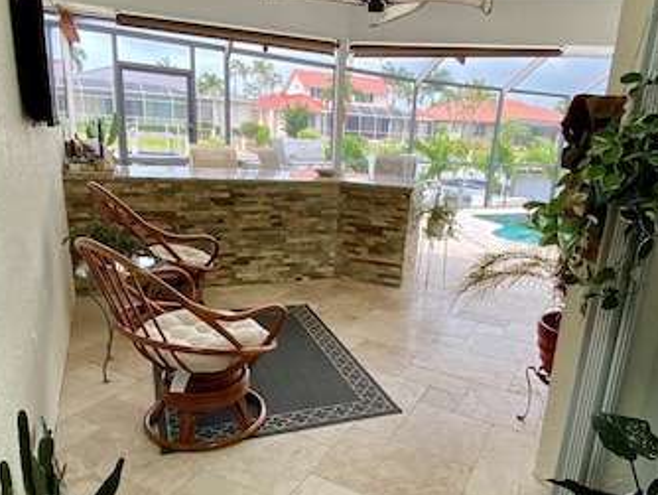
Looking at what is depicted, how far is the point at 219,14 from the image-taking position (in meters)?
4.89

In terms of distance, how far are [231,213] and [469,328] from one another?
2.14 metres

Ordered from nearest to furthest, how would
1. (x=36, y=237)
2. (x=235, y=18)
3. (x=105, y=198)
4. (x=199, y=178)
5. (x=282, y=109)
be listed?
(x=36, y=237) < (x=105, y=198) < (x=199, y=178) < (x=235, y=18) < (x=282, y=109)

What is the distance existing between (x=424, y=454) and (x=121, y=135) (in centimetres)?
528

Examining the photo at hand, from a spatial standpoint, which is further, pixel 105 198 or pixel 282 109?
pixel 282 109

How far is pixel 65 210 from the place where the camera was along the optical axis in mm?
3778

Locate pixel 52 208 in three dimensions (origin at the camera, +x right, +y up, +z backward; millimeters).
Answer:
(-1568, 205, -3014)

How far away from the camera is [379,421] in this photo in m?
2.43

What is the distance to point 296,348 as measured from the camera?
3213mm

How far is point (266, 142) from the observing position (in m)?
7.46

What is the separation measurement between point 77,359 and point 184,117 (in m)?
4.47

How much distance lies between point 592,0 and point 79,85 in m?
5.45

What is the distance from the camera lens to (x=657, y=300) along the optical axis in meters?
1.68

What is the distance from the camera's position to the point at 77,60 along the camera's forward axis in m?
6.07

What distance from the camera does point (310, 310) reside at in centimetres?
392

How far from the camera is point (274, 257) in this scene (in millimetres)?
4516

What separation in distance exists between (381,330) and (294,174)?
6.27 ft

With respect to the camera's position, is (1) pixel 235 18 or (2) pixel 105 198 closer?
(2) pixel 105 198

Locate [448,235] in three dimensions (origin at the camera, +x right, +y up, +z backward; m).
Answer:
(1.10, 0.09, -4.65)

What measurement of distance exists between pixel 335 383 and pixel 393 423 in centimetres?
47

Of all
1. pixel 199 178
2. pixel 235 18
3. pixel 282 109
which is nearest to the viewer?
pixel 199 178

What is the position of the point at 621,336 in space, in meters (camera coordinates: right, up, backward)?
(0.98, -0.30, -1.63)

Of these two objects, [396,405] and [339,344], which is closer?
[396,405]
